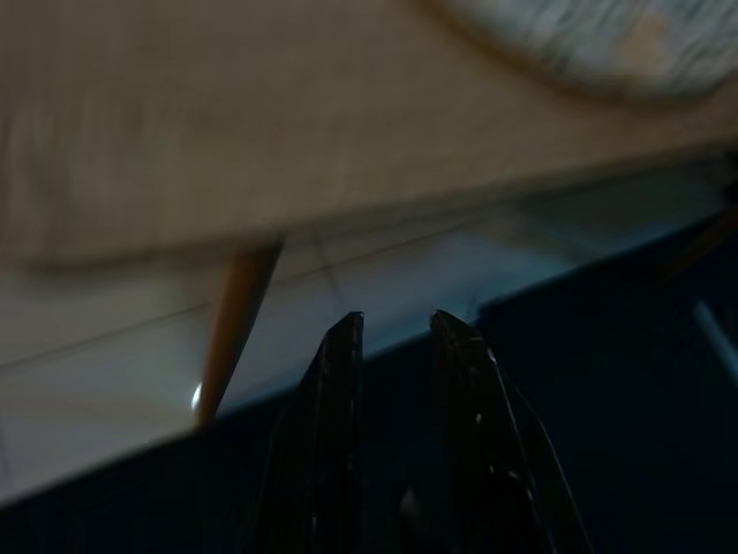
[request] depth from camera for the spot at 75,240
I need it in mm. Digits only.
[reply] 116
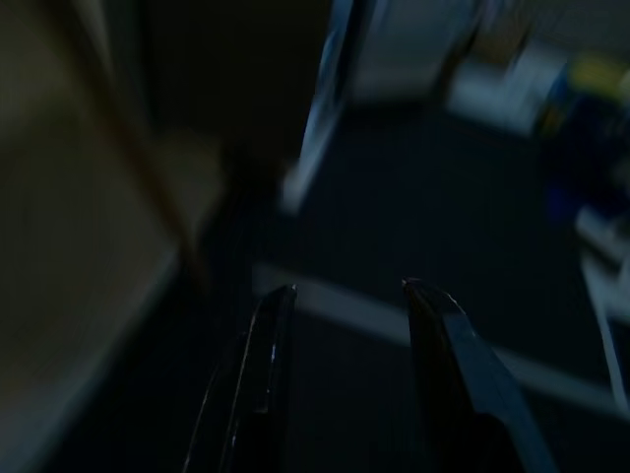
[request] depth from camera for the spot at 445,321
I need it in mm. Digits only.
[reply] 82
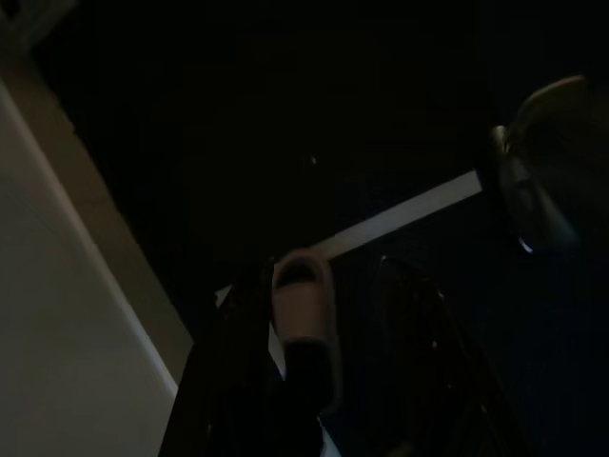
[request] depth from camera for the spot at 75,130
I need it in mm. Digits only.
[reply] 605
